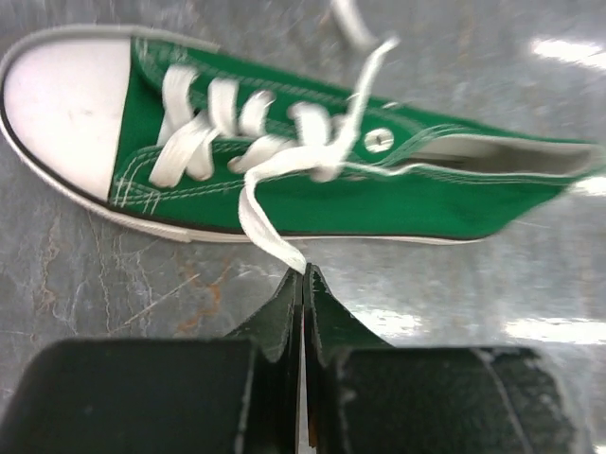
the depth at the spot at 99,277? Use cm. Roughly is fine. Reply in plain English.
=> 19 centimetres.
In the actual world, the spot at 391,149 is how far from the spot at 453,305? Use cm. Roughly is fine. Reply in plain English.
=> The distance is about 12 centimetres.
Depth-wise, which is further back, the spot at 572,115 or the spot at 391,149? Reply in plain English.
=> Probably the spot at 572,115.
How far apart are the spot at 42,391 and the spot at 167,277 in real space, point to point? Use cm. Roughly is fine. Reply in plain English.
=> 18 centimetres or so.
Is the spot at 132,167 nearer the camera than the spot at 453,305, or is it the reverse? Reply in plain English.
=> It's the spot at 132,167.
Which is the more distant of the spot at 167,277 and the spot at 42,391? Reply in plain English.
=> That's the spot at 167,277.
